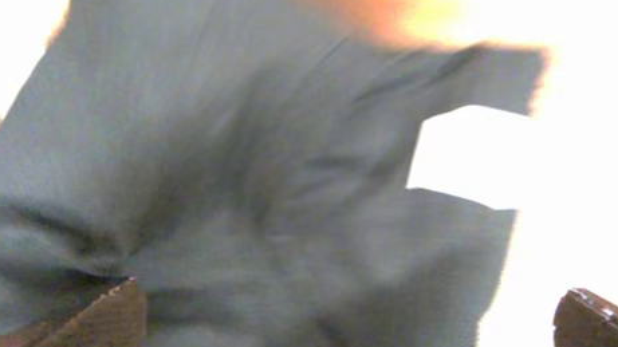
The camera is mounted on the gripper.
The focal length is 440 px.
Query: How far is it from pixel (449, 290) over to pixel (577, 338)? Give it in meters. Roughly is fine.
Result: Roughly 0.06m
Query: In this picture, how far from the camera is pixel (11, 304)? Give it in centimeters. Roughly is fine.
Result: Roughly 16cm
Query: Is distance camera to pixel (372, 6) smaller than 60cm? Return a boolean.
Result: True
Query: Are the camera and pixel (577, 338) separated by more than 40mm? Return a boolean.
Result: True
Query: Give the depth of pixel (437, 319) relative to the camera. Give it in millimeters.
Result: Roughly 146mm
